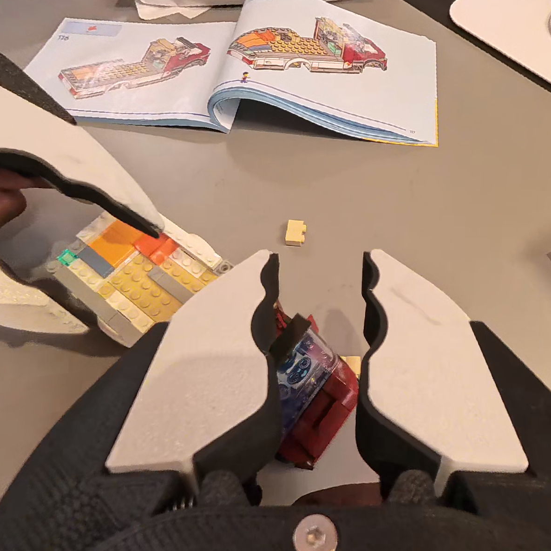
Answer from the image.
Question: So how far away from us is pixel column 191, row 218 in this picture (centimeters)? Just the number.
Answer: 26.8

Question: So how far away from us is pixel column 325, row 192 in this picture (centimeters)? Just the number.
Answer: 26.1

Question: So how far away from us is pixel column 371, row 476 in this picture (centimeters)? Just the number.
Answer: 17.8

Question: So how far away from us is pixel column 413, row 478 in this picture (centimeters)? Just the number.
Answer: 5.7

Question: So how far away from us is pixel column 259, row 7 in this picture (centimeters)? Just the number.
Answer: 29.9

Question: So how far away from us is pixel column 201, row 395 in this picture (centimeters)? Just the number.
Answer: 7.7

